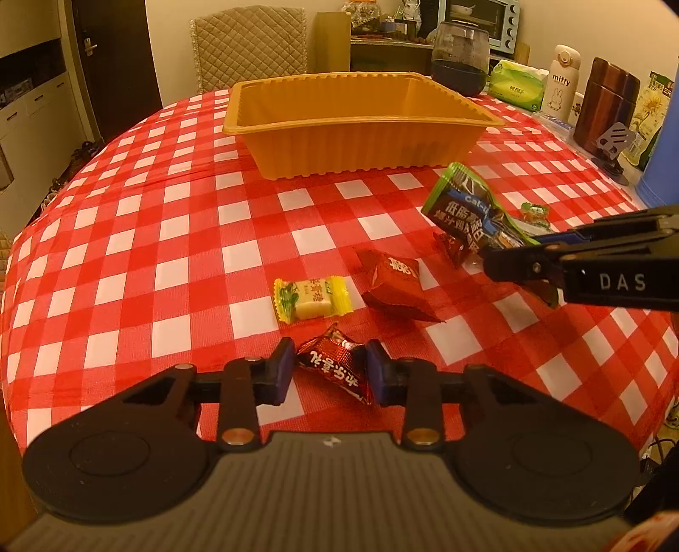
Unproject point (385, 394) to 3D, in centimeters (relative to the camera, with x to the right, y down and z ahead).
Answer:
(1.7, 4.0, 9.3)

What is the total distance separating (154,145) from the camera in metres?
0.39

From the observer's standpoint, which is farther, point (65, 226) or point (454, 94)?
point (454, 94)

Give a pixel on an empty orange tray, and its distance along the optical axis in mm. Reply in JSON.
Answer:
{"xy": [361, 123], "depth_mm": 250}

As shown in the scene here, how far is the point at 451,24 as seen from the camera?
0.47 m

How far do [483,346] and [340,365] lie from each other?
0.10 metres

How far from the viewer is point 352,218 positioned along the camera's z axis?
0.26m

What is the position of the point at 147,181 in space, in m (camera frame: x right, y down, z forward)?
(-0.206, -0.098, 0.302)

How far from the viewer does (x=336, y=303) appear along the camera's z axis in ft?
0.62

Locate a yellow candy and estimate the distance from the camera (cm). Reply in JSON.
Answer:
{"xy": [312, 297], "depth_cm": 18.5}

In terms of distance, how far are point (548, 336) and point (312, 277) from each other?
0.560 feet

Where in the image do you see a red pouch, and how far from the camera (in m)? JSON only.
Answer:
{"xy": [392, 282], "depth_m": 0.171}

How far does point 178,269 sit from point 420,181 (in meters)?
0.24

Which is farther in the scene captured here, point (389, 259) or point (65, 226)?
point (65, 226)

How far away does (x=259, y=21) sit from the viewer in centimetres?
88.8

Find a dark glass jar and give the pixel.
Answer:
(460,59)

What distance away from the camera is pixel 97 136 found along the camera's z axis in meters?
2.29

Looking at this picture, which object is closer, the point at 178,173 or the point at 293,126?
the point at 293,126

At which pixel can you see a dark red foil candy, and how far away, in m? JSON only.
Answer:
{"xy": [335, 367], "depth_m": 0.141}

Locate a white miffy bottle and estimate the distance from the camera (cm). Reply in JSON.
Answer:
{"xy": [559, 83], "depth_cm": 43.2}

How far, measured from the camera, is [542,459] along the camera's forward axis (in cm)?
4.4

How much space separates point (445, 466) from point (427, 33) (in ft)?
4.90

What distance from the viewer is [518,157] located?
358 mm
